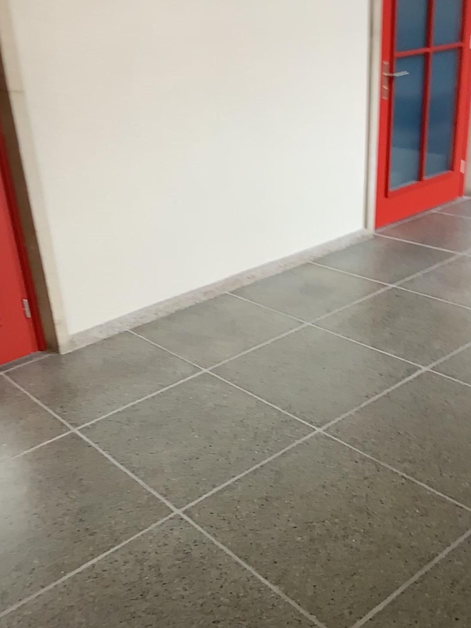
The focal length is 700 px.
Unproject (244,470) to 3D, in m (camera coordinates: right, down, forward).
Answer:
(0.03, 0.55, 2.44)

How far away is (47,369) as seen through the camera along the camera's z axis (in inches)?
126

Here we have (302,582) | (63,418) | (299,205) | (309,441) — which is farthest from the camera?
(299,205)

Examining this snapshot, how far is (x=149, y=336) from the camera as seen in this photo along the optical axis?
11.4 ft

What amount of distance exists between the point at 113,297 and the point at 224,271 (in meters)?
0.75

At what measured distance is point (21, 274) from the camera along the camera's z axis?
127 inches

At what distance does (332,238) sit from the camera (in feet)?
14.8

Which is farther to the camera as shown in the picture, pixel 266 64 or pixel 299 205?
pixel 299 205

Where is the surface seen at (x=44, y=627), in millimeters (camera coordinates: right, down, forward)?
(-514, 844, 1827)

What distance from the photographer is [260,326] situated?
138 inches

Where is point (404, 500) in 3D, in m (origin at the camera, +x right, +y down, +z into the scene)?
(0.55, 0.60, 2.25)

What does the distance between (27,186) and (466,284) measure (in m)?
2.38

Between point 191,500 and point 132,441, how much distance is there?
436 millimetres

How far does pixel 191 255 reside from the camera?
382 cm

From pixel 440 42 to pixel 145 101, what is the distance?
100.0 inches

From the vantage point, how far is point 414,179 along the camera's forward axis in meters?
4.97

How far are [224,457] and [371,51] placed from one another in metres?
2.94

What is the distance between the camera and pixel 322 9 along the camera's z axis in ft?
13.0

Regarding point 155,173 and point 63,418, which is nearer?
point 63,418

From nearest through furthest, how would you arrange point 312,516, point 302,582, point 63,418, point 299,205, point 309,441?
point 302,582, point 312,516, point 309,441, point 63,418, point 299,205

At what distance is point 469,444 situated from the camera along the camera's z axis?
8.22 ft

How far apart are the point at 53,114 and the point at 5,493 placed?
164 centimetres
